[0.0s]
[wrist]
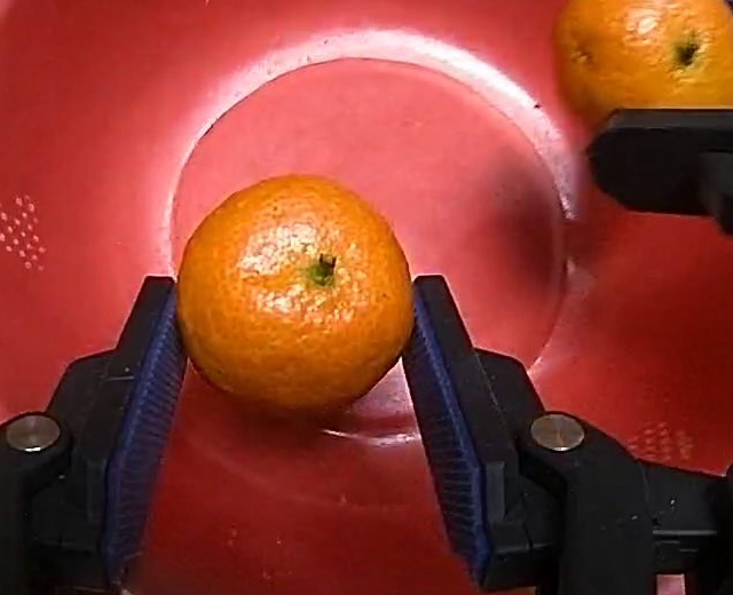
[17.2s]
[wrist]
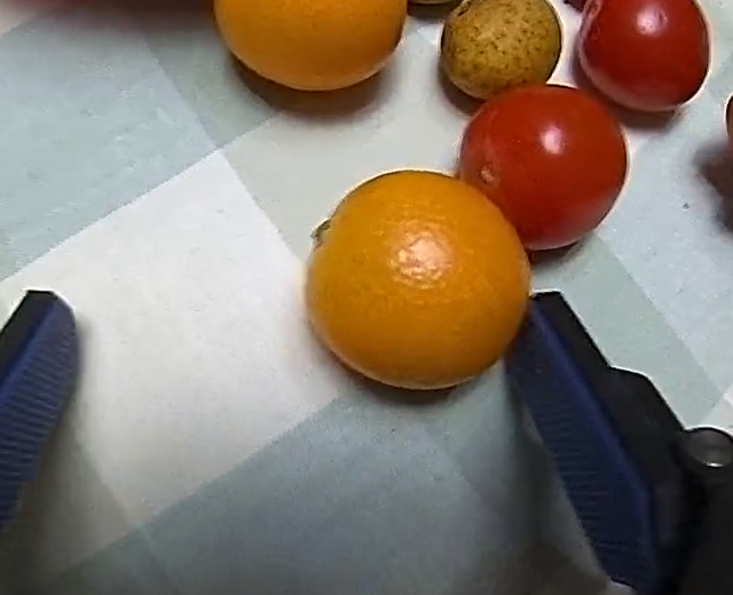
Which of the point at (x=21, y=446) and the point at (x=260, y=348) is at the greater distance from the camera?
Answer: point at (x=260, y=348)
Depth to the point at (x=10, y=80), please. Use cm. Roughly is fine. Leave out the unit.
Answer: 14
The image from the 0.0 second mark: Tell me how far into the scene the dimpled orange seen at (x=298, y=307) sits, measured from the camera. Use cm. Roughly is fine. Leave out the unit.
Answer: 10
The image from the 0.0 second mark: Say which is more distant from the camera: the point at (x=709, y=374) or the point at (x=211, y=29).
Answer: point at (x=211, y=29)
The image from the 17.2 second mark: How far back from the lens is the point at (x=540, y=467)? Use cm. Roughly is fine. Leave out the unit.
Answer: 13
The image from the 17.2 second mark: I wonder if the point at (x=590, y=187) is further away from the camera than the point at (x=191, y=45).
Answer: No
